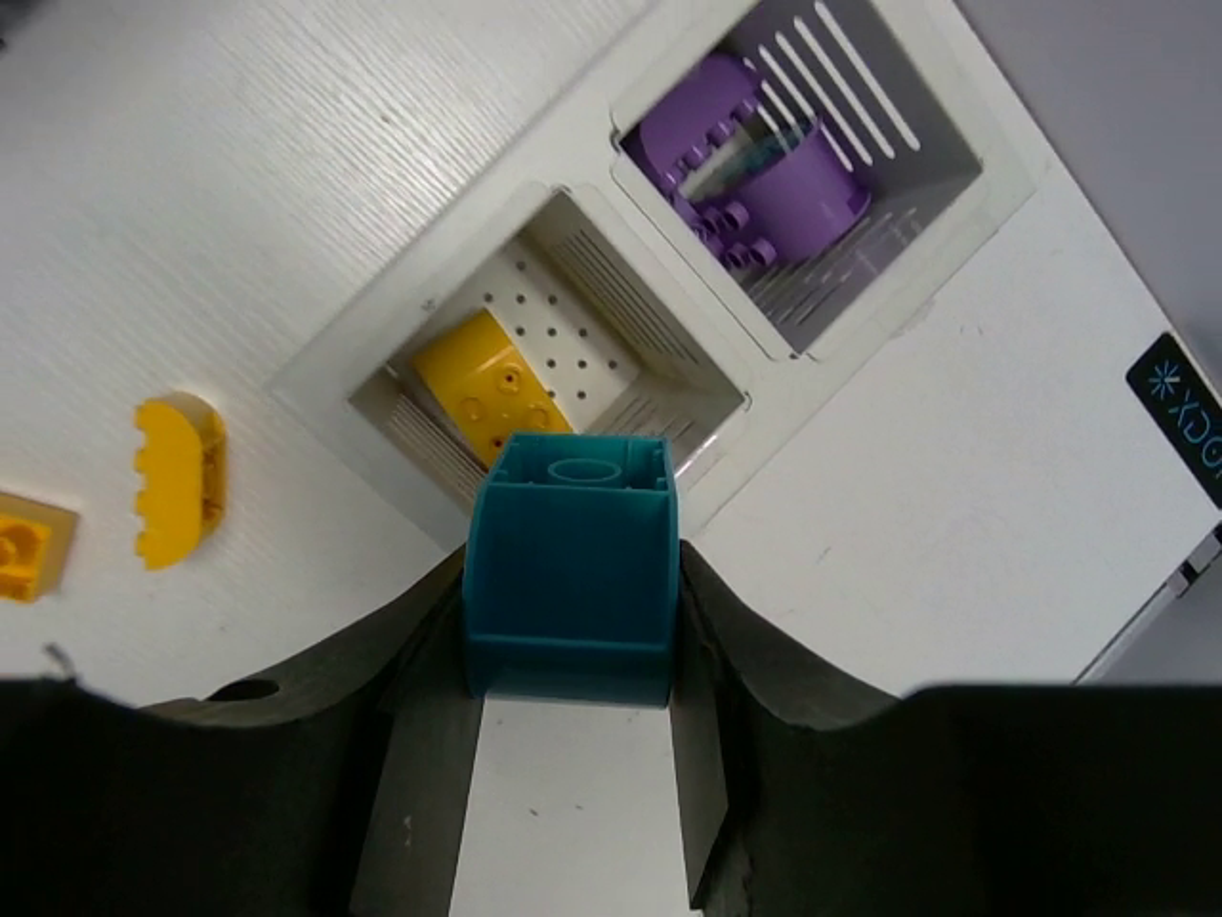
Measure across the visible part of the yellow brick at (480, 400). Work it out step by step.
Real span ≈ 3.1 cm
Opposite edges: (451, 421), (527, 367)
Span in pixels = √((527 − 451)² + (421 − 367)²) = 93 px
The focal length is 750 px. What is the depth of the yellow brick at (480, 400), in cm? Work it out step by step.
Distance from the camera = focal length × real span / span in pixels = 750 × 3.1 / 93 = 25.0 cm
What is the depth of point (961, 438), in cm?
36.9
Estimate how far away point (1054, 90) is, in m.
0.32
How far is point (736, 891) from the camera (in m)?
0.07
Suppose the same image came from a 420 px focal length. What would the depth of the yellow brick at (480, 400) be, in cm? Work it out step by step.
Distance from the camera = focal length × real span / span in pixels = 420 × 3.1 / 93 = 14.0 cm
